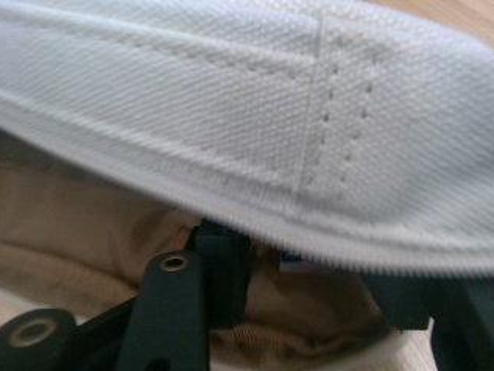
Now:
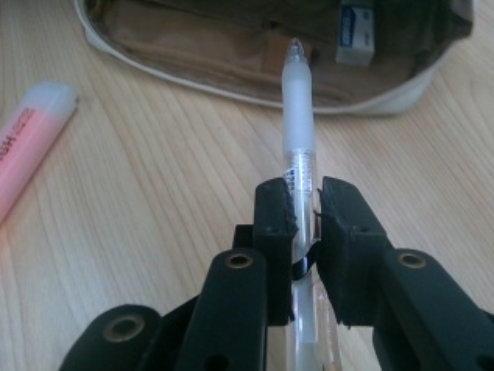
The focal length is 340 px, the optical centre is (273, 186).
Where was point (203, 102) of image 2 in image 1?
hidden
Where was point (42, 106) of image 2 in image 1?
out of view
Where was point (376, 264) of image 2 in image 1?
on the gripper
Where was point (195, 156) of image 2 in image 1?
out of view
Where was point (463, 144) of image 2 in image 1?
out of view
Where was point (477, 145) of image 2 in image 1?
out of view
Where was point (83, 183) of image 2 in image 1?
out of view
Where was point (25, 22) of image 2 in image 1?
out of view
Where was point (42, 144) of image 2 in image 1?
out of view
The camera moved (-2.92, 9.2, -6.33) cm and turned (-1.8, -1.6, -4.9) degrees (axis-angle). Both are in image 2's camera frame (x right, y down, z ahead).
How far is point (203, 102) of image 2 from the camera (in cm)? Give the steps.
Same point in image 1: hidden, so can't triangulate
Depth ≈ 18.7 cm
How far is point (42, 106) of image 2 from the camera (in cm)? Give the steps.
Same point in image 1: out of view, so can't triangulate
Depth ≈ 17.6 cm
